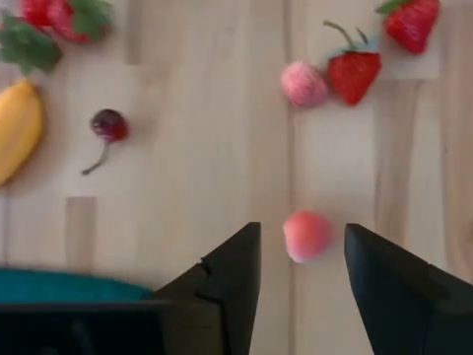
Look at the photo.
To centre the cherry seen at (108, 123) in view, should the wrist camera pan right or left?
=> left
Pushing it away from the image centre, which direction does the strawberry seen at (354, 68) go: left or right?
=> right
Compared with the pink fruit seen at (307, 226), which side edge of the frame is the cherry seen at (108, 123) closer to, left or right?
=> left
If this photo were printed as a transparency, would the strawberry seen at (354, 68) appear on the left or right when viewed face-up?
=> right
